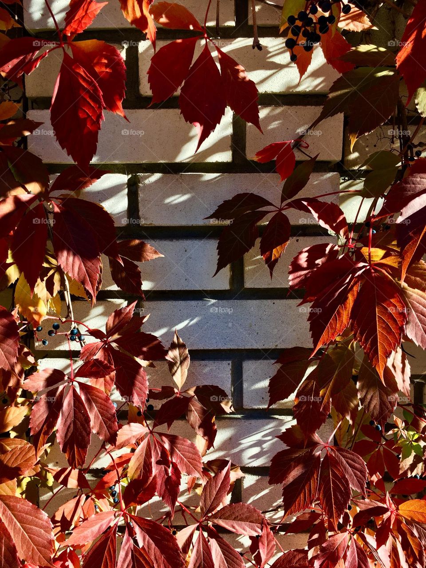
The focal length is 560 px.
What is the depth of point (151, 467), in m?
0.63
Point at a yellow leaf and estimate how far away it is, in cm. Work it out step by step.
Location: (29, 302)
Opposite edges: (17, 280), (40, 322)
Apparent size = √((40 − 17)² + (322 − 280)²) = 48 px
Real size ≈ 5.8 cm
Distance from the camera = focal length × real size ÷ apparent size = 560 × 5.8 ÷ 48 = 67.7 cm
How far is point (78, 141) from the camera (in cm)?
51.2
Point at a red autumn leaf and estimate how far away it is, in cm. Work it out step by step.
Location: (76, 112)
Opposite edges: (65, 53), (83, 168)
Apparent size = √((83 − 65)² + (168 − 53)²) = 116 px
Real size ≈ 10.9 cm
Distance from the camera = focal length × real size ÷ apparent size = 560 × 10.9 ÷ 116 = 52.6 cm
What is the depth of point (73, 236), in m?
0.55
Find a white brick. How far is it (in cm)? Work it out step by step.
Location: (138, 142)
Opposite edges: (29, 137), (230, 139)
Apparent size = √((230 − 29)² + (139 − 137)²) = 201 px
Real size ≈ 26.1 cm
Distance from the camera = focal length × real size ÷ apparent size = 560 × 26.1 ÷ 201 = 72.7 cm
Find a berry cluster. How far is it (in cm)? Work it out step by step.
Location: (54, 332)
Opposite edges: (35, 330), (82, 336)
Apparent size = √((82 − 35)² + (336 − 330)²) = 47 px
Real size ≈ 5.7 cm
Distance from the camera = focal length × real size ÷ apparent size = 560 × 5.7 ÷ 47 = 67.9 cm
